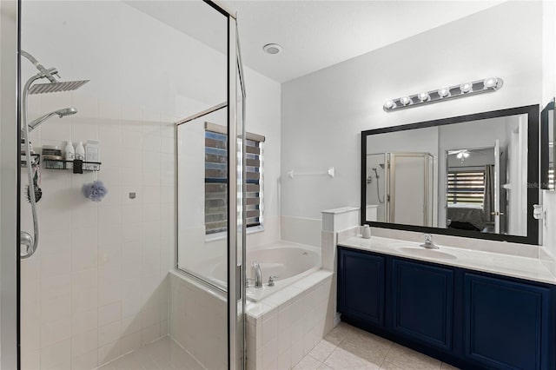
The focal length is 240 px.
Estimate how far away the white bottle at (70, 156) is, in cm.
116.5
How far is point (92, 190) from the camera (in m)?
1.235
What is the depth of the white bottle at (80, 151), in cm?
118.9
